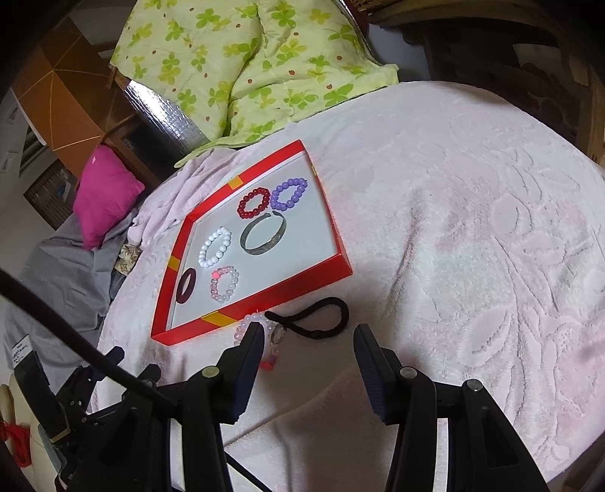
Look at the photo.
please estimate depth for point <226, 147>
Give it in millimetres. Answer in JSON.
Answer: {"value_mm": 634}
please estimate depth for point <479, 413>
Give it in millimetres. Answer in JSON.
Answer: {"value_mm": 49}
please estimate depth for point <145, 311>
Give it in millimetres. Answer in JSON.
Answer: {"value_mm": 360}
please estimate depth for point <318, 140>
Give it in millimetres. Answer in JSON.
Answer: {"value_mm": 384}
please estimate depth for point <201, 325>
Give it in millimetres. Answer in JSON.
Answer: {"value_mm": 225}
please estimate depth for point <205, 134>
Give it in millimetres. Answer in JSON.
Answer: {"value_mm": 765}
